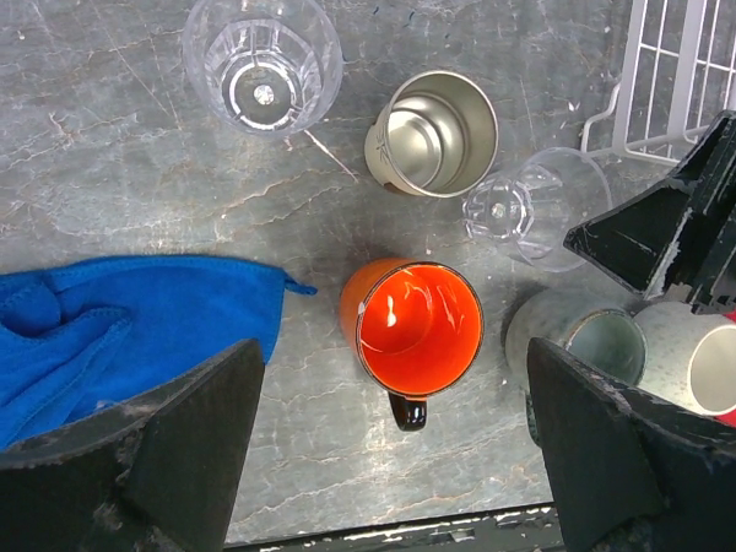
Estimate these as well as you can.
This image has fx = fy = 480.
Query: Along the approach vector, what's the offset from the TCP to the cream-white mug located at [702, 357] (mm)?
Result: About 133 millimeters
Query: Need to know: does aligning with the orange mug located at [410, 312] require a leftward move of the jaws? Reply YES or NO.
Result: NO
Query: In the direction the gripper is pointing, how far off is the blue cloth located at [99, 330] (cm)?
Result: About 10.2 centimeters
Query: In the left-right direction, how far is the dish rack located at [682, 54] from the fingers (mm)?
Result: 199 millimeters to the right
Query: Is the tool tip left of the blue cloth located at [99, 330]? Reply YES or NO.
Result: NO
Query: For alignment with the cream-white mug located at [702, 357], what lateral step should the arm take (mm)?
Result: 267 millimeters to the right
